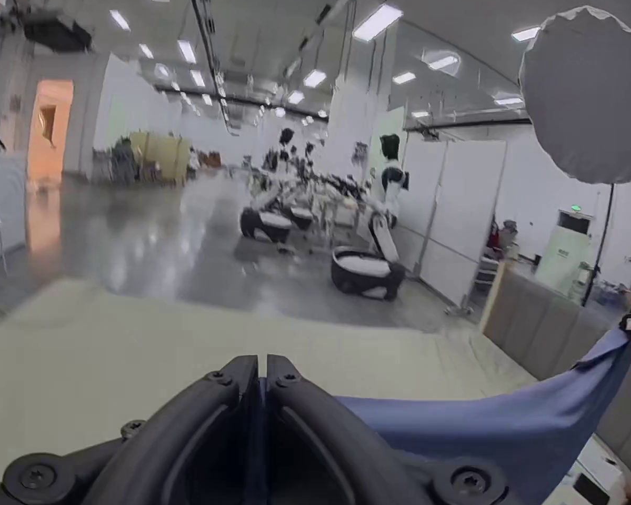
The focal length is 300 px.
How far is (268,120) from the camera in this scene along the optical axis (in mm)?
7337

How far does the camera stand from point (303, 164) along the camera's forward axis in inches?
184.19

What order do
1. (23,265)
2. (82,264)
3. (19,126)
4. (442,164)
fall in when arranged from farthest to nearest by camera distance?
(19,126) → (442,164) → (82,264) → (23,265)

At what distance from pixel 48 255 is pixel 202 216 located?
2988 millimetres

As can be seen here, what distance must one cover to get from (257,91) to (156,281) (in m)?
7.292

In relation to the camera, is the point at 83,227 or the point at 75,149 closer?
the point at 83,227

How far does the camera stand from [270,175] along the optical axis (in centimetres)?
392.2

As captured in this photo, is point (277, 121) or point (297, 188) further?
point (277, 121)

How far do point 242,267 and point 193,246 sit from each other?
2.450 ft

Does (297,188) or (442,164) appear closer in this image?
(442,164)

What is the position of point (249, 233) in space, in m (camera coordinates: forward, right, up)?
(3.995, -0.900, 0.263)

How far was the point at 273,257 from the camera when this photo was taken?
11.662 ft

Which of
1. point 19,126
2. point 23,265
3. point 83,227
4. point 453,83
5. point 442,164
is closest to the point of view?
point 23,265

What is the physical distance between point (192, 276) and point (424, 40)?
749.2 cm

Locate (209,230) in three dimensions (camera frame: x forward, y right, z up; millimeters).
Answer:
(4032, -1498, 299)

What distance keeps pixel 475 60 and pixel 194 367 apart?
920.4 cm

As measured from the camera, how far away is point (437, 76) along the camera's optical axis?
698.6cm

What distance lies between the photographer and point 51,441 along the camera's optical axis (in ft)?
1.130

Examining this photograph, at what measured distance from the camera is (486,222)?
2.774 metres

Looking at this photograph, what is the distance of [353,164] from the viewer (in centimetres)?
615.7

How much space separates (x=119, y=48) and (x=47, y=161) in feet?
11.751

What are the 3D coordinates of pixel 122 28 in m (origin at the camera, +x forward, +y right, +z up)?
(5.074, -4.734, 5.815)

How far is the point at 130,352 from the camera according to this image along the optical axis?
0.696 m
